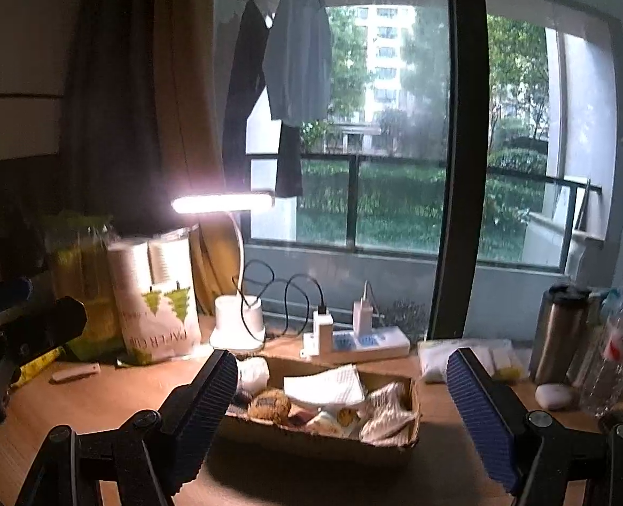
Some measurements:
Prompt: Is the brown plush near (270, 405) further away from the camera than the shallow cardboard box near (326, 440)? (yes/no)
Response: Yes

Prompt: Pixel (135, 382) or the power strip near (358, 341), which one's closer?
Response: pixel (135, 382)

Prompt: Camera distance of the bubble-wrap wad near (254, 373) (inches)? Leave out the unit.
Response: 15.5

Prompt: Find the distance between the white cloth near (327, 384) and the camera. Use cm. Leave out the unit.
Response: 40.2

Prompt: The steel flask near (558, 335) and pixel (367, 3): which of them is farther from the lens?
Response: pixel (367, 3)

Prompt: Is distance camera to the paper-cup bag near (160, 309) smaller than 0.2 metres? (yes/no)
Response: No

